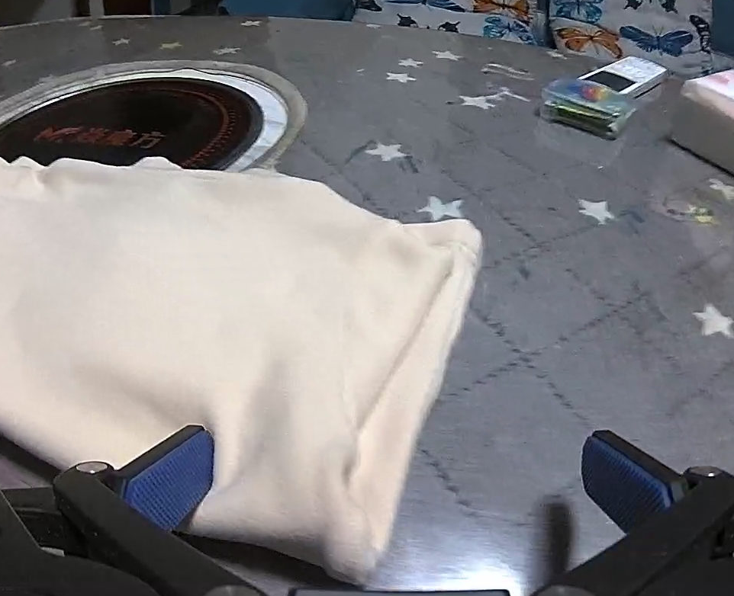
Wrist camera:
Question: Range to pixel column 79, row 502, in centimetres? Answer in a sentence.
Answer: From where the picture was taken, pixel column 79, row 502 is about 7.4 cm away.

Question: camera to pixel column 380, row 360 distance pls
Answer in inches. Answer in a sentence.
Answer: Pixel column 380, row 360 sits 7.2 in from the camera.

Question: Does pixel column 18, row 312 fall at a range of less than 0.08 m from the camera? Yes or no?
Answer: no

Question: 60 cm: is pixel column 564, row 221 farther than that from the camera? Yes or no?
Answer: no

